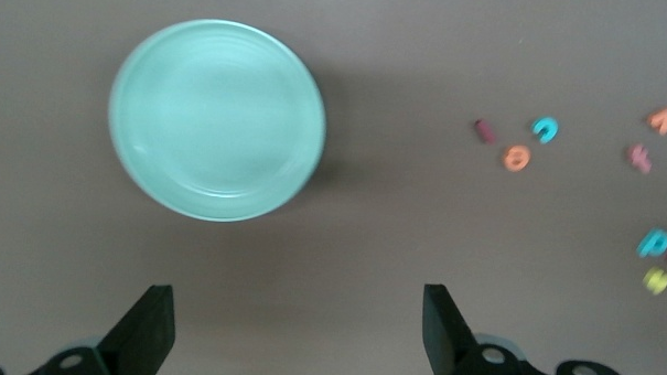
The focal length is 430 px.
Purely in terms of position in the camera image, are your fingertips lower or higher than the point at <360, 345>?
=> Higher
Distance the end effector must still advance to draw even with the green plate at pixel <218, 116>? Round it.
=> Around 26 centimeters
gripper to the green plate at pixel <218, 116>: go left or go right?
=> Left
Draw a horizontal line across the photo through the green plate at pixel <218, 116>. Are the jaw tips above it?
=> No
